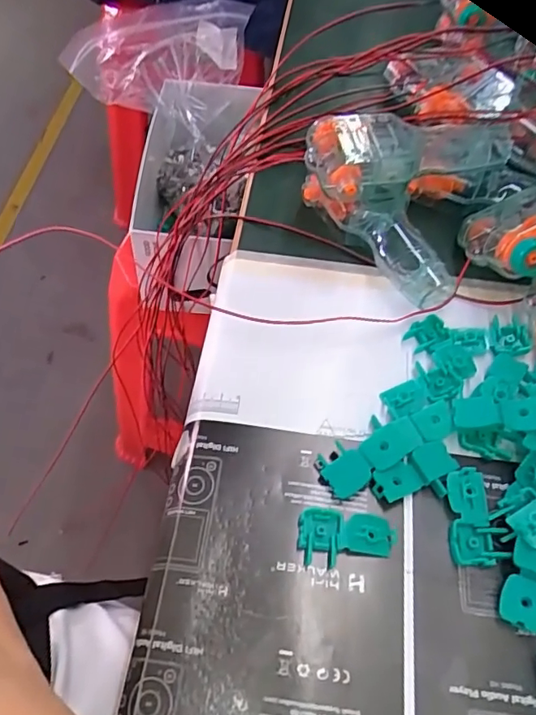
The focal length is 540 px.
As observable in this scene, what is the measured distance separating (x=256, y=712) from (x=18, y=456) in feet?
3.410

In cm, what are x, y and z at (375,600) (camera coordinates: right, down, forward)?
(4.8, 10.8, 24.2)

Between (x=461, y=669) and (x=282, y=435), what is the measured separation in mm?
129

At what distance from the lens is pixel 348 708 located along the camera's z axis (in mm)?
218

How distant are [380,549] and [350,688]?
0.058 metres

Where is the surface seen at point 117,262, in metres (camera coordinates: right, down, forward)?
(-0.187, -0.118, 0.672)

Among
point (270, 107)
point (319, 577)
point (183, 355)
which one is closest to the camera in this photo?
point (319, 577)

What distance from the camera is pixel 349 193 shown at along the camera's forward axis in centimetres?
32.0

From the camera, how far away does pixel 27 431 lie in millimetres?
1125

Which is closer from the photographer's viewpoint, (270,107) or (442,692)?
(442,692)

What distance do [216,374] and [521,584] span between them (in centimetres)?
18.9

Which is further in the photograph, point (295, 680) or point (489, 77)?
point (489, 77)

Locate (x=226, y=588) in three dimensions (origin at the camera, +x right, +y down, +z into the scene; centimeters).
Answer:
(-1.9, 10.3, 24.2)

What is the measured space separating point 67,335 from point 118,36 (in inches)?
28.81

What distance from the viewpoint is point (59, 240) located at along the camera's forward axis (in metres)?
1.155

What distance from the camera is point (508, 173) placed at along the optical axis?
0.355 meters

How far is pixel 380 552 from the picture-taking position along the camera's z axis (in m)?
0.250

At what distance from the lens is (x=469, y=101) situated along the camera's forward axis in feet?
1.220

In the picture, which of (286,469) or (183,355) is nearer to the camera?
(286,469)

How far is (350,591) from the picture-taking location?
0.799 ft

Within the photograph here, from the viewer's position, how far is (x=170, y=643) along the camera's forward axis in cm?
22.9

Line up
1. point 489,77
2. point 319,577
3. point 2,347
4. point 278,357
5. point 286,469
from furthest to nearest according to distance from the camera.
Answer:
point 2,347, point 489,77, point 278,357, point 286,469, point 319,577
